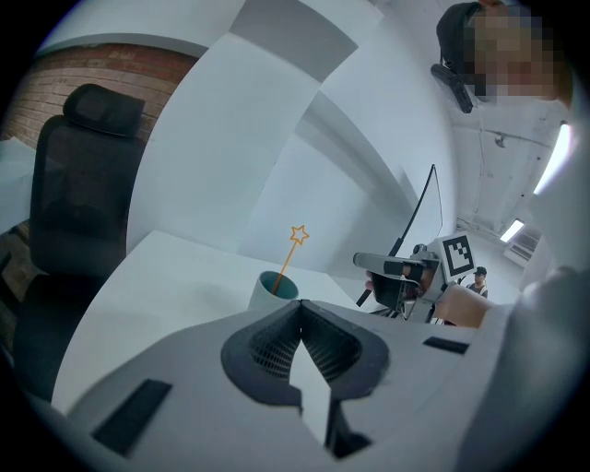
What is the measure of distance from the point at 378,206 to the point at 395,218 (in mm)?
356

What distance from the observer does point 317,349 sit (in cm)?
8.2

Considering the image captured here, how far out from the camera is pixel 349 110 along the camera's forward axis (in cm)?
46.6

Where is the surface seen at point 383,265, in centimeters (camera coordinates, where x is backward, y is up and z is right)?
(-19.0, -4.9, 13.2)

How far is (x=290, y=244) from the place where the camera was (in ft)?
2.602

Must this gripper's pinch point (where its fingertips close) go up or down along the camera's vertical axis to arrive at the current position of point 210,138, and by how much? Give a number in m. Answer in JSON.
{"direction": "up", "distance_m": 0.333}

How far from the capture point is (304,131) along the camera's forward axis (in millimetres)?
580

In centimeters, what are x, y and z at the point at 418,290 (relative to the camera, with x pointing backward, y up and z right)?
(-16.7, -8.9, 19.2)

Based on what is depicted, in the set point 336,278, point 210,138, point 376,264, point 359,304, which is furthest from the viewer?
point 336,278

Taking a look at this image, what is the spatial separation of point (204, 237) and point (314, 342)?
0.472 meters

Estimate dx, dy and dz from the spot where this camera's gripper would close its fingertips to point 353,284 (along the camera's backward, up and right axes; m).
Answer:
(-1.165, -0.444, 0.558)

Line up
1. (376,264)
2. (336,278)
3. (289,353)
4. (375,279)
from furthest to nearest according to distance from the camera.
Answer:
(336,278) > (375,279) > (376,264) > (289,353)

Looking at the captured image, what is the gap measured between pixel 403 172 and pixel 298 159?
2.417 ft

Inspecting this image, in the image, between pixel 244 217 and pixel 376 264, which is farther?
pixel 244 217

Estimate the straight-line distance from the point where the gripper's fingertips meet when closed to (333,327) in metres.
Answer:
0.043

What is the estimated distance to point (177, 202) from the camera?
347mm

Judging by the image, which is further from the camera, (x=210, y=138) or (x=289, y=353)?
(x=210, y=138)

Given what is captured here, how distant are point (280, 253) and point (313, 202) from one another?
34.6cm

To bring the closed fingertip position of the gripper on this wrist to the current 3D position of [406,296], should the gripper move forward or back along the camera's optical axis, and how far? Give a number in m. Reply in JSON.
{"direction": "forward", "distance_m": 0.083}

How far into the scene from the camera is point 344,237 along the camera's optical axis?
95.4cm

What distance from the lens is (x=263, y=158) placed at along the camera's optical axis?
406mm

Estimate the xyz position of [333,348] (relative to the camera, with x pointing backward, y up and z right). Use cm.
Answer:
(-6.8, -6.9, 2.2)

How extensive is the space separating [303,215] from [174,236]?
0.593 metres

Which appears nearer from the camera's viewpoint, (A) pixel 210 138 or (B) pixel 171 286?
(B) pixel 171 286

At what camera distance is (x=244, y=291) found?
34.5 centimetres

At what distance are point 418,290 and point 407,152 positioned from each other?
40.80 inches

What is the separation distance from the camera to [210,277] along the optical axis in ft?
1.066
